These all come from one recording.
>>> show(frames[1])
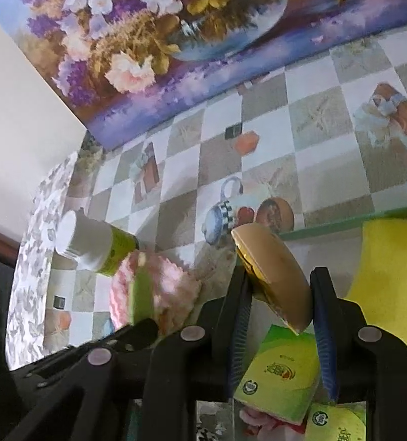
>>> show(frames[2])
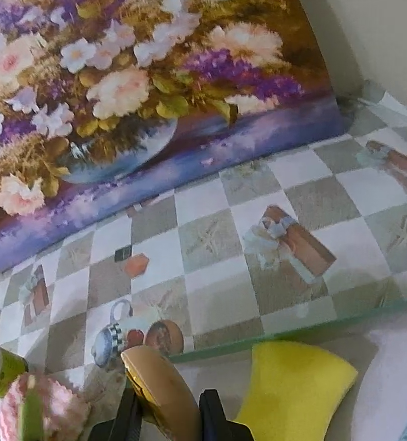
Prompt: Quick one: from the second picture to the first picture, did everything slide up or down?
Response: up

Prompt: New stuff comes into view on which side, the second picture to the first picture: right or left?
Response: left

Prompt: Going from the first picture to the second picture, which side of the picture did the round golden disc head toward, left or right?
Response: left

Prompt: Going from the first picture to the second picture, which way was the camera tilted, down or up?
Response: up

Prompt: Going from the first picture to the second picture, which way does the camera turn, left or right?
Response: right

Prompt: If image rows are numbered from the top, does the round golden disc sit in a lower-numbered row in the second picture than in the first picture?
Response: no

